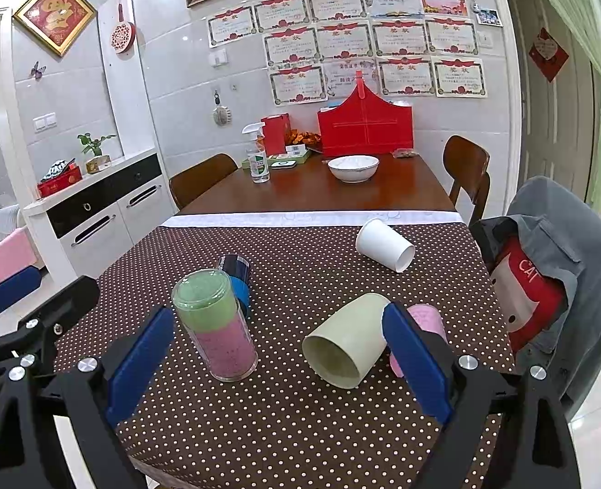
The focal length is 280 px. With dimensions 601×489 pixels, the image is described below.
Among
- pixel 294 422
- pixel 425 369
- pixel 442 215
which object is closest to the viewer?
pixel 425 369

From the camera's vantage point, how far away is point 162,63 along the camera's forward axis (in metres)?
1.310

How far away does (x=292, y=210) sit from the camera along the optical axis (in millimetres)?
743

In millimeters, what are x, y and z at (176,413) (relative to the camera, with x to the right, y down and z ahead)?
(-144, 208, 274)

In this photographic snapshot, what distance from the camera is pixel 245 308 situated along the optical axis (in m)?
0.398

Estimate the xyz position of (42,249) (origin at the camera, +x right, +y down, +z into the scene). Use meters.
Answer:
(-1.439, 0.055, 1.090)

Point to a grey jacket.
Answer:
(560, 256)

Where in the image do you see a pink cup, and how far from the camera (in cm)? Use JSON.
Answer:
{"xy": [425, 318], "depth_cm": 29.4}

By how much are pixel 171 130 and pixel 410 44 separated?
1.460 meters

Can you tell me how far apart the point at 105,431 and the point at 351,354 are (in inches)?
9.54

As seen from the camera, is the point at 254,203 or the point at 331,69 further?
the point at 331,69

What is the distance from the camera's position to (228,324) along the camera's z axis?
0.279 m

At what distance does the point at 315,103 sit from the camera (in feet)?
4.211

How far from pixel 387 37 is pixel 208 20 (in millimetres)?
970

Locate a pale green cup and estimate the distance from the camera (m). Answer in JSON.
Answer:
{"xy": [347, 341], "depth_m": 0.268}

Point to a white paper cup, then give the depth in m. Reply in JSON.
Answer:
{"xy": [386, 245], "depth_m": 0.453}

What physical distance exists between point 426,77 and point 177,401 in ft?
4.848

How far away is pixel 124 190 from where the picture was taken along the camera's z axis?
1336 millimetres

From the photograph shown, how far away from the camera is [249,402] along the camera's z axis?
11.42 inches

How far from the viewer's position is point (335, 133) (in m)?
1.157

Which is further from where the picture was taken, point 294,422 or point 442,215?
point 442,215
